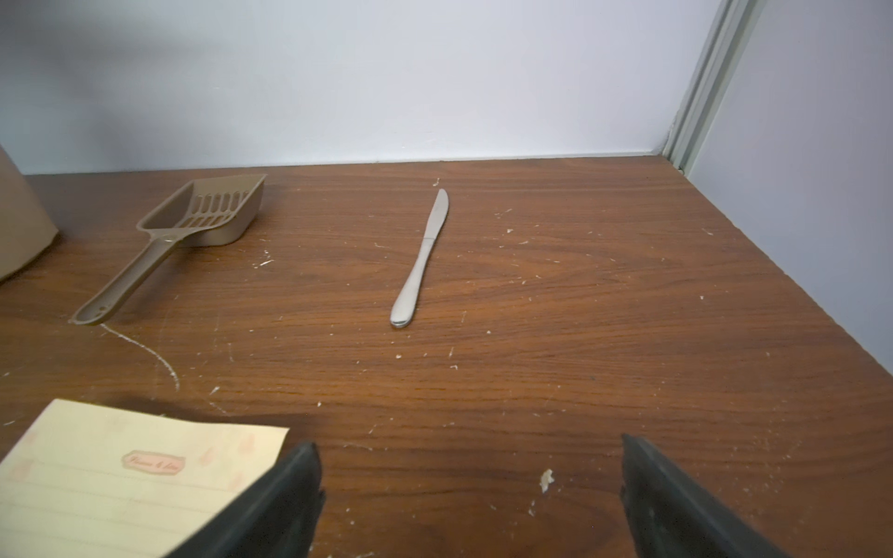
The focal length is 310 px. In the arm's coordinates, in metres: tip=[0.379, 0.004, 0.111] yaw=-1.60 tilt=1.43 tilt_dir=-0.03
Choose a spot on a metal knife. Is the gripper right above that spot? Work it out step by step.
Metal knife: pixel (423, 256)
Spot straight below the gripper: below the picture
Gap right in the picture ≈ -0.029 m
Gap up in the picture ≈ 0.221 m
Picture right, in the arm's axes = (cos(yaw), sin(yaw)) = (cos(-1.60), sin(-1.60)) = (-0.029, -1.000)
Picture up, in the arm's axes = (-sin(yaw), cos(yaw)) = (1.000, -0.029)
Move = gap right * picture right + gap up * picture up = -0.029 * (-0.029, -1.000) + 0.221 * (1.000, -0.029) = (0.222, 0.023) m
New position = tip + move = (0.379, 0.004) + (0.222, 0.023) = (0.601, 0.027) m
Length of the move = sqrt(0.222^2 + 0.023^2) = 0.223 m
Lined up (within 0.02 m)? 0.223 >= 0.02, so no
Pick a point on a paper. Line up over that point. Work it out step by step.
Paper: pixel (121, 482)
Spot straight below the gripper: below the picture
Gap right in the picture ≈ -0.189 m
Gap up in the picture ≈ 0.034 m
Picture right, in the arm's axes = (cos(yaw), sin(yaw)) = (cos(-1.60), sin(-1.60)) = (-0.029, -1.000)
Picture up, in the arm's axes = (-sin(yaw), cos(yaw)) = (1.000, -0.029)
Move = gap right * picture right + gap up * picture up = -0.189 * (-0.029, -1.000) + 0.034 * (1.000, -0.029) = (0.039, 0.188) m
New position = tip + move = (0.379, 0.004) + (0.039, 0.188) = (0.418, 0.192) m
Length of the move = sqrt(0.039^2 + 0.188^2) = 0.192 m
Lined up already (within 0.02 m)? 0.192 >= 0.02, so no
